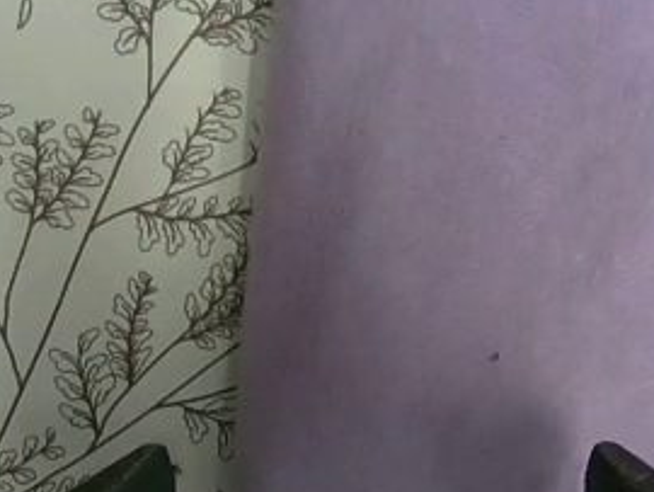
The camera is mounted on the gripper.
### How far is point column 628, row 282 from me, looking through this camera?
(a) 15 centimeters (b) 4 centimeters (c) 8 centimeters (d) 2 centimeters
(a) 15 centimeters

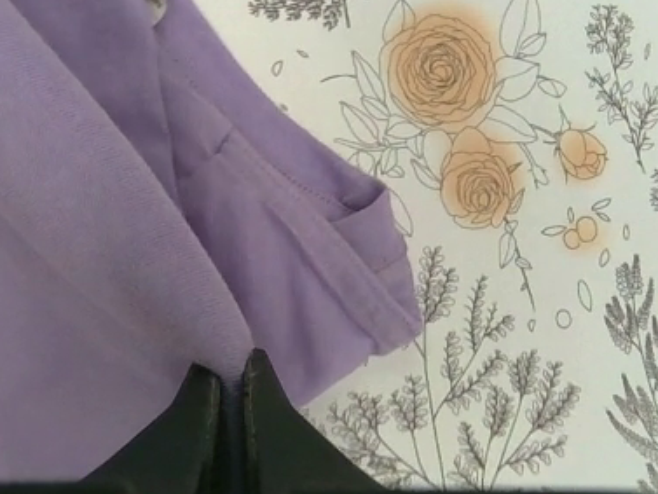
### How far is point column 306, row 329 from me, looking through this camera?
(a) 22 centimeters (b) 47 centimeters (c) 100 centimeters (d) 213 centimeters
(a) 22 centimeters

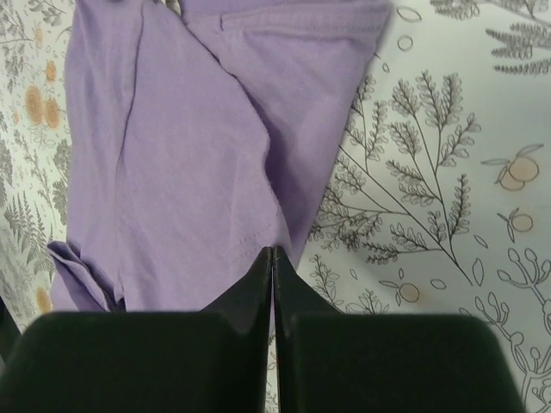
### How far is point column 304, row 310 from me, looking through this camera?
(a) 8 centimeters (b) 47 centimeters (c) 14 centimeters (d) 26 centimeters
(a) 8 centimeters

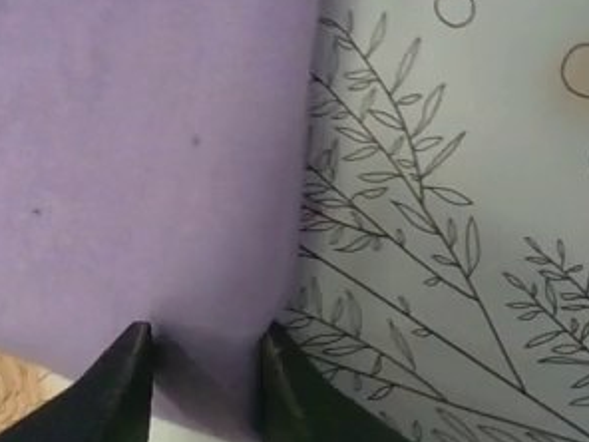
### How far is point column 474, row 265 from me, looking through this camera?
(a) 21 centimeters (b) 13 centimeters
(b) 13 centimeters

